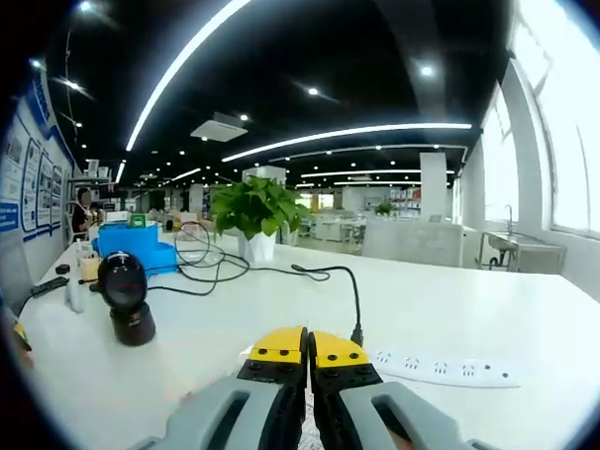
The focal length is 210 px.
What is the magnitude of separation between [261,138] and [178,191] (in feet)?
9.361

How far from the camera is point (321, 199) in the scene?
4.730 m

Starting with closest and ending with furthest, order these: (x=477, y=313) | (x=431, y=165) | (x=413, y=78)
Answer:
(x=477, y=313), (x=413, y=78), (x=431, y=165)

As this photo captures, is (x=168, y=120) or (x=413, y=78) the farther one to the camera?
(x=168, y=120)

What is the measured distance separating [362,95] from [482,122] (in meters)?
2.362

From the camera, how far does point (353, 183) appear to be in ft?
15.924

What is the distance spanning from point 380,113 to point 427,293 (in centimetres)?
366.2

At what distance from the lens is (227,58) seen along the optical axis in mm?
1969

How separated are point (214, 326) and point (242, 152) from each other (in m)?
5.219

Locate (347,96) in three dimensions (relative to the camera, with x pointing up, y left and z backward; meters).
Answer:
(2.054, -0.705, -2.840)

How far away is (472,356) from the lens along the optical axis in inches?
6.93

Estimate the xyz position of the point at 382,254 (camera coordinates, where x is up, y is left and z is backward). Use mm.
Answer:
(-128, -361, -866)

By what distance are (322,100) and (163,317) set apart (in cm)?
355.8

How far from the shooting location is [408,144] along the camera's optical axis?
4.158m

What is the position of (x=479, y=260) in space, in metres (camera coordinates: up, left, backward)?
(-0.394, -2.017, -1.705)

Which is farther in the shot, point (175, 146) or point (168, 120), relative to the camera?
point (175, 146)

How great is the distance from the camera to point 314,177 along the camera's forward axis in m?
5.047

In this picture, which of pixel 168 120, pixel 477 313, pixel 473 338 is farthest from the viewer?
pixel 168 120

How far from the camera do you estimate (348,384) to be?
0.055 meters

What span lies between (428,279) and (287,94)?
332.8 centimetres

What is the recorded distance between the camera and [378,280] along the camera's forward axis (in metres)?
0.550

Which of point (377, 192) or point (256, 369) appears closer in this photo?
point (256, 369)

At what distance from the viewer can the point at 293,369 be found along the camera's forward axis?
0.211 feet
